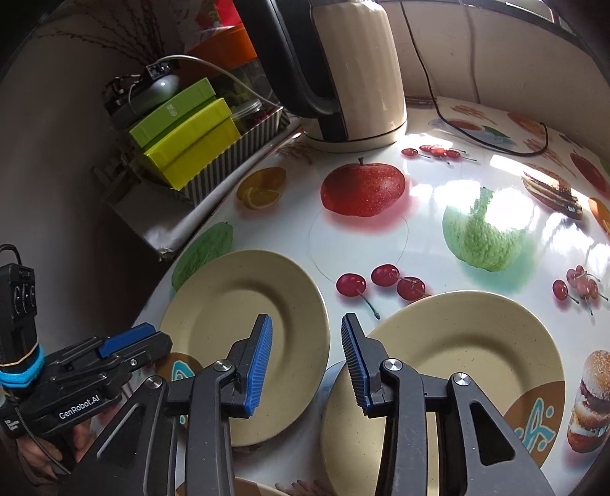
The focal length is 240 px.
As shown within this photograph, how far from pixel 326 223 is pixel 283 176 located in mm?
100

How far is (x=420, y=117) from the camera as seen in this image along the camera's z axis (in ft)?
0.857

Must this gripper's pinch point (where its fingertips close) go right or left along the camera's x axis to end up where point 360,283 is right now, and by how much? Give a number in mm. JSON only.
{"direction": "right", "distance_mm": 38}

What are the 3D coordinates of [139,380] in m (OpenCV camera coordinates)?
(-0.166, 0.122, 0.169)

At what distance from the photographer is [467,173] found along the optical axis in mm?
180

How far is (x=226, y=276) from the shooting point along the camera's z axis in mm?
184

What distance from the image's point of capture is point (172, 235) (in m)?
0.282

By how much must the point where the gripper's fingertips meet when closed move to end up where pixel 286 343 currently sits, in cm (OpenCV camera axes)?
(-1.2, 1.6, 1.1)

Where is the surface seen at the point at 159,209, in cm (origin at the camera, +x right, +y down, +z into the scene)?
(-25.8, -8.9, 35.4)

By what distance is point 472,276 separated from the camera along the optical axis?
131 millimetres

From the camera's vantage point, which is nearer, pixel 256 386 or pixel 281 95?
pixel 256 386

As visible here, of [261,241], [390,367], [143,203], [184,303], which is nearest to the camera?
[390,367]

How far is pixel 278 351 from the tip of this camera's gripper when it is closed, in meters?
0.031

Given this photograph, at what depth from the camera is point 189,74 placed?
28.1cm

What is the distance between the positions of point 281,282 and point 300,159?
178 mm

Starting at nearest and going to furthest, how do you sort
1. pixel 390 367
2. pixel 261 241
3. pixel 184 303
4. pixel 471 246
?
pixel 390 367
pixel 471 246
pixel 184 303
pixel 261 241

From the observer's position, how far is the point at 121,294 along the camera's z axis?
73.7cm

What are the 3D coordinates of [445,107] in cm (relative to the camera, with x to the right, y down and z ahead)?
(22.7, -24.4, 26.6)

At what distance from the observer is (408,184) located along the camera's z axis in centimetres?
19.5

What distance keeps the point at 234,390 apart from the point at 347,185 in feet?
0.659

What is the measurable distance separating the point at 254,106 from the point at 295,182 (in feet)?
0.673

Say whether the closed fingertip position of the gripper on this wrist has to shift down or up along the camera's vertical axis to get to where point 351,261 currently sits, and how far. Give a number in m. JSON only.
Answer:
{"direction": "up", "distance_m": 0.035}

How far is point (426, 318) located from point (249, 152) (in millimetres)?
331

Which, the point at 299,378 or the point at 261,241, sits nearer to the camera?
the point at 299,378

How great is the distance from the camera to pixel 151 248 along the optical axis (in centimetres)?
29.2

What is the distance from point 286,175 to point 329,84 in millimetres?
115
